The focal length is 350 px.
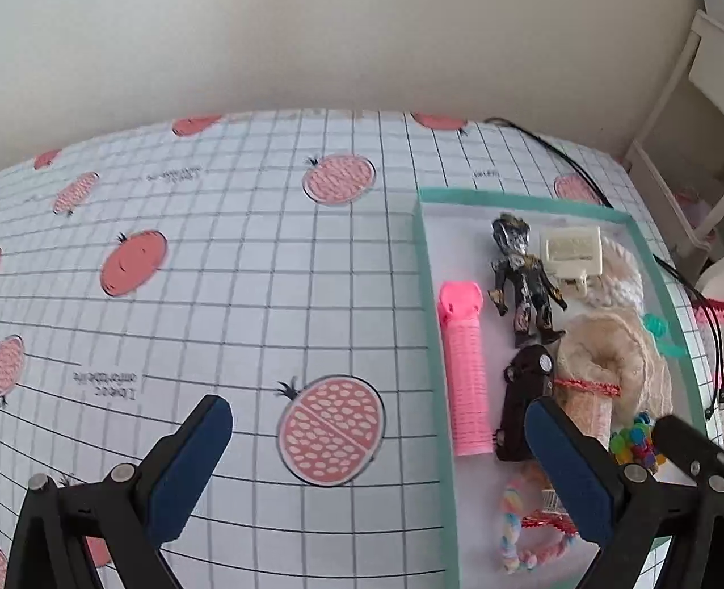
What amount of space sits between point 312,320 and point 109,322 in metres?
0.17

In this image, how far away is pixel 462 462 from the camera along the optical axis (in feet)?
0.60

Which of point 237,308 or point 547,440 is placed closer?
point 547,440

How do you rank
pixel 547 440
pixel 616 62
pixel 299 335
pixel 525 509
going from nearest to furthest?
pixel 547 440 < pixel 525 509 < pixel 299 335 < pixel 616 62

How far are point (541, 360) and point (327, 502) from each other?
0.15m

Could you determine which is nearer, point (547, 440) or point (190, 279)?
point (547, 440)

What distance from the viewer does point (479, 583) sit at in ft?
0.48

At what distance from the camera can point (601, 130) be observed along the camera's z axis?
41.1 centimetres

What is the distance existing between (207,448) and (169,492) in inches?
0.87

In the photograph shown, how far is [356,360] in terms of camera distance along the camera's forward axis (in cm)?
21.9

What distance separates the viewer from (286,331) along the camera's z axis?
22.7 cm

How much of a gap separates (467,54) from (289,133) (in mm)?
250

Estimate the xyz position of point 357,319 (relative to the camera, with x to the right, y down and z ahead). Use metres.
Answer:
(-0.003, 0.017, 0.234)

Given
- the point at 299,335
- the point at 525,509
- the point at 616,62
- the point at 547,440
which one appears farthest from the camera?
the point at 616,62

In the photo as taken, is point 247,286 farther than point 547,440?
Yes

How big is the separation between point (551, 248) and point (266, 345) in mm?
221

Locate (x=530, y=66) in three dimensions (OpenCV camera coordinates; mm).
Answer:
(221, -307, 352)

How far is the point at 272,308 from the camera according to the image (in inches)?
9.26

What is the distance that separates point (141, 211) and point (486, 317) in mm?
317

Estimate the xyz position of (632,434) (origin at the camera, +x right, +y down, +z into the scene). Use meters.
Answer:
(0.172, 0.090, 0.159)

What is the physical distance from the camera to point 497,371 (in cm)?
21.4

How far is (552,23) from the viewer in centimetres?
29.0

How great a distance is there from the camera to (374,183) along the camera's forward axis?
30.1 cm
